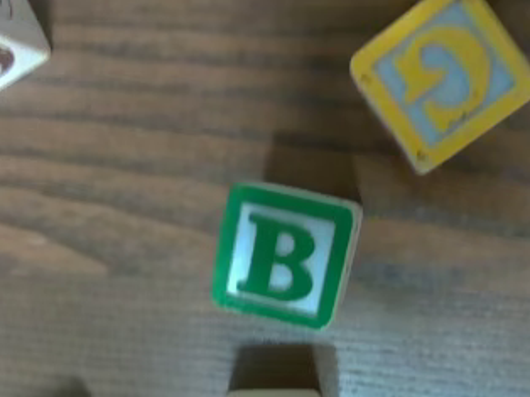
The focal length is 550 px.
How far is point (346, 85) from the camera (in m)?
0.150
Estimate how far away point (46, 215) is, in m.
0.170
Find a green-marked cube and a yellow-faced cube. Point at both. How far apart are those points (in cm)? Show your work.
Green-marked cube: at (291, 228), depth ~ 12.6 cm
Yellow-faced cube: at (444, 75), depth ~ 11.7 cm
Gap in the image plane ~ 4.6 cm
Depth gap = 12.6 - 11.7 = 0.9 cm
Total distance = sqrt(gap in the image plane**2 + depth gap**2) = sqrt(4.6**2 + 0.9**2) = 4.7 cm
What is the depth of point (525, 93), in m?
0.115
